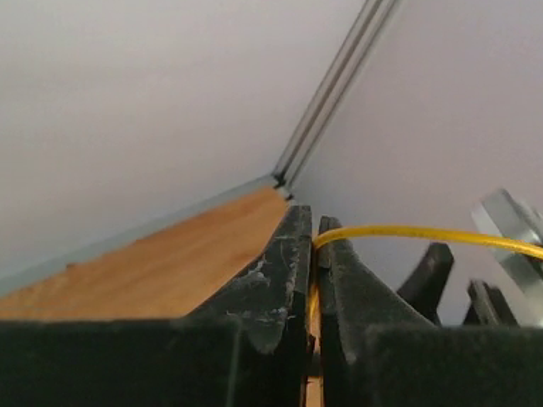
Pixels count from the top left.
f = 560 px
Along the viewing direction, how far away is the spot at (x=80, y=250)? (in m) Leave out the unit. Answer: 0.686
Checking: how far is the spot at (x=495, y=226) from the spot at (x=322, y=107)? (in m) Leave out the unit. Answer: 0.635
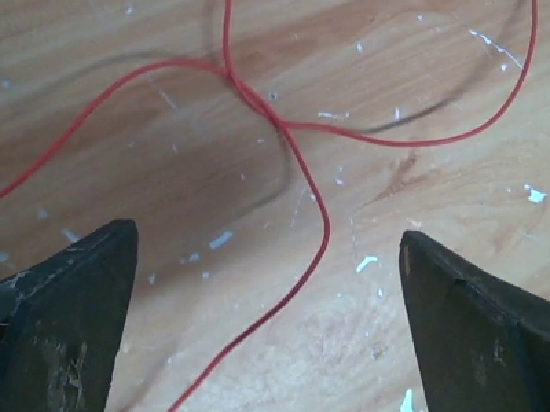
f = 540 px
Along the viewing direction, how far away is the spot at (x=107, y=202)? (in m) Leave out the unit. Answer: 0.176
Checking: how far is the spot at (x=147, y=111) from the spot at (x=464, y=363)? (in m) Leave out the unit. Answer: 0.125
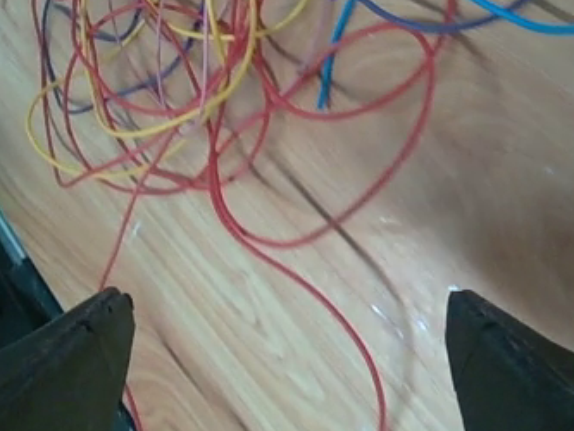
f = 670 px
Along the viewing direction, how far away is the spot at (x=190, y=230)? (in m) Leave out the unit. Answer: 0.253
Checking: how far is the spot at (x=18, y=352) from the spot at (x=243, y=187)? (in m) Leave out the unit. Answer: 0.138
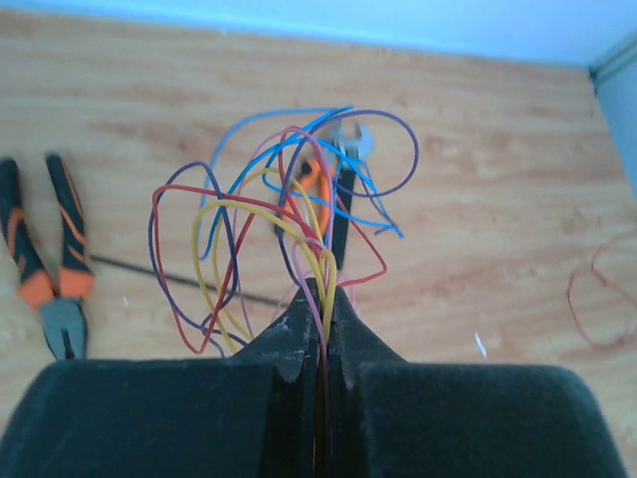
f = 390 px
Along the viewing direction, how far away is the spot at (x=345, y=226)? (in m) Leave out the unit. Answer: 0.428
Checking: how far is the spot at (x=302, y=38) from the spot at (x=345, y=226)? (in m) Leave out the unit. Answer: 0.260
